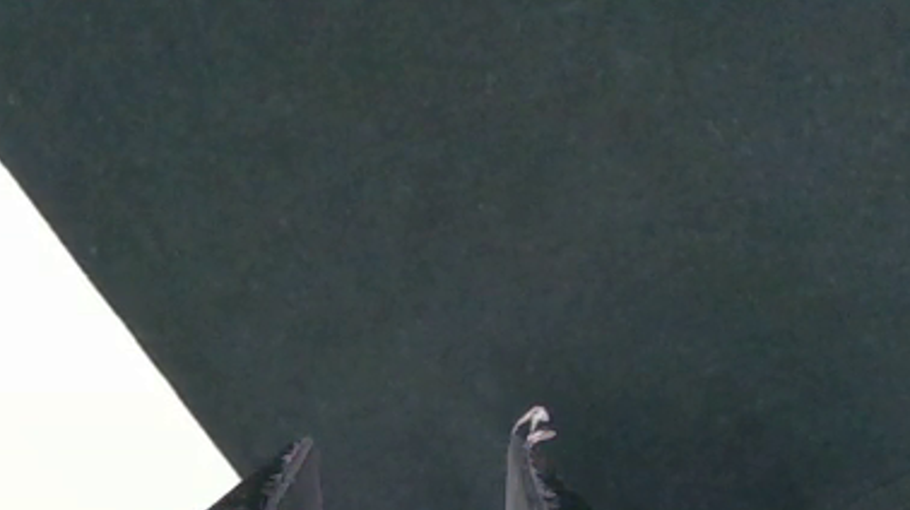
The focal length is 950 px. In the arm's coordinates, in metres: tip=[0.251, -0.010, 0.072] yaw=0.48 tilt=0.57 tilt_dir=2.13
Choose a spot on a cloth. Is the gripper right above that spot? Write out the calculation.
Cloth: at (617, 92)
Spot straight below the gripper: (437, 348)
Gap right in the picture ≈ 0.037 m
Gap up in the picture ≈ 0.055 m
Picture right, in the arm's axes = (cos(yaw), sin(yaw)) = (cos(0.48), sin(0.48)) = (0.887, 0.462)
Picture up, in the arm's axes = (-sin(yaw), cos(yaw)) = (-0.462, 0.887)
Move = gap right × picture right + gap up × picture up = 0.037 × (0.887, 0.462) + 0.055 × (-0.462, 0.887) = (0.007, 0.066) m
New position = tip + move = (0.251, -0.010) + (0.007, 0.066) = (0.258, 0.056) m
Distance to move = √(0.007² + 0.066²) = 0.066 m
Lined up (within 0.02 m)? 0.066 ≥ 0.02, so no
